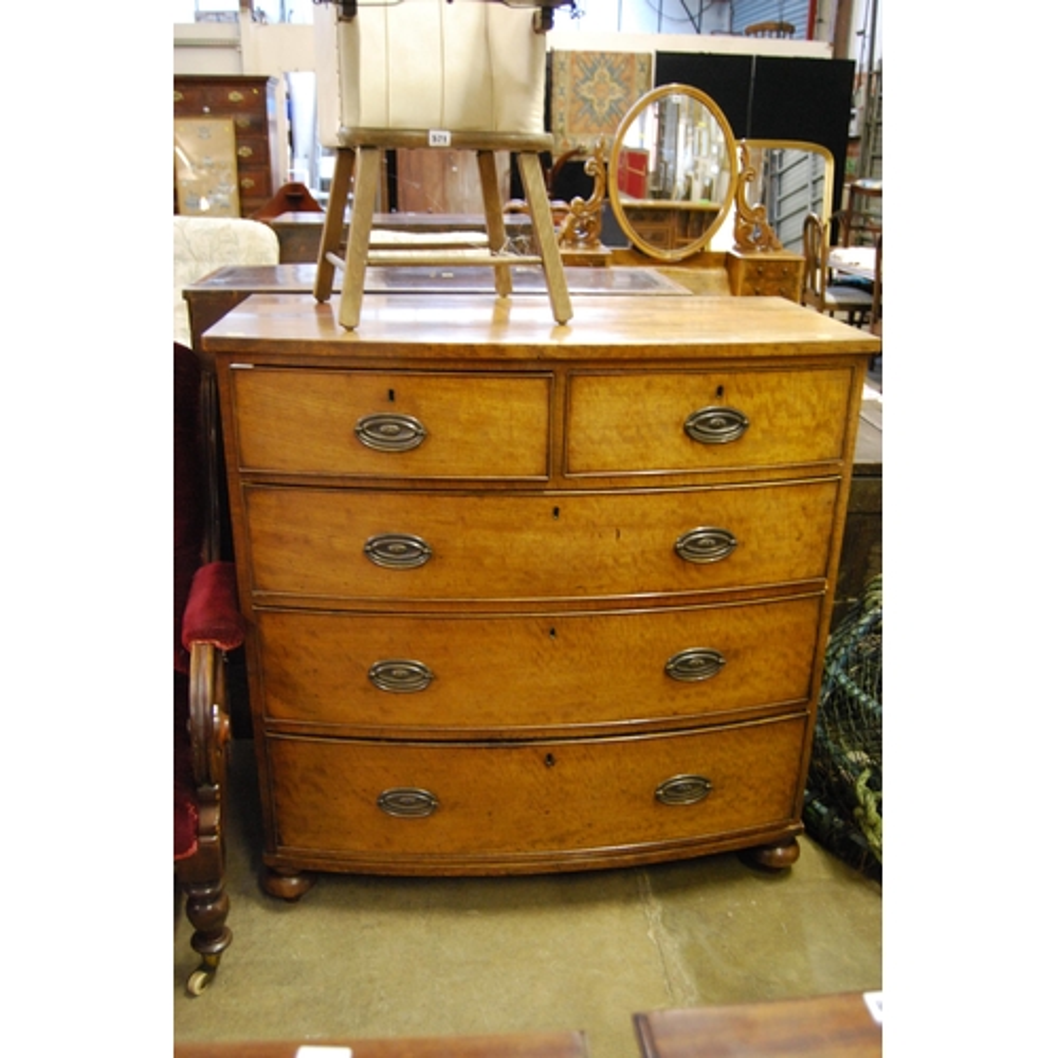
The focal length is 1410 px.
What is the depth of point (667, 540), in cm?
254.8
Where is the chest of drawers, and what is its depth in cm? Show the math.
Position in the image: (534, 574)
Endpoints: (248, 663), (845, 479)
Span in pixels = √((845 - 248)² + (663 - 479)²) = 625 px
True span ≈ 113.2 cm
Distance from the camera = focal length · true span / span in pixels = 1410 · 113.2 / 625 = 255.4 cm
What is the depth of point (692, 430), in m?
2.478
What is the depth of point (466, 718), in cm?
262.5
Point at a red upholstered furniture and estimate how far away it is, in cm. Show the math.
Position in the image: (199, 680)
Endpoints: (187, 350), (206, 984)
Span in pixels = √((206 - 187)² + (984 - 350)²) = 634 px
True span ≈ 112.3 cm
Distance from the camera = focal length · true span / span in pixels = 1410 · 112.3 / 634 = 249.8 cm
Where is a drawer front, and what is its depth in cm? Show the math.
Position in the image: (536, 542)
Endpoints: (252, 546), (828, 538)
Span in pixels = √((828 - 252)² + (546 - 538)²) = 576 px
True span ≈ 102.7 cm
Distance from the camera = focal length · true span / span in pixels = 1410 · 102.7 / 576 = 251.4 cm
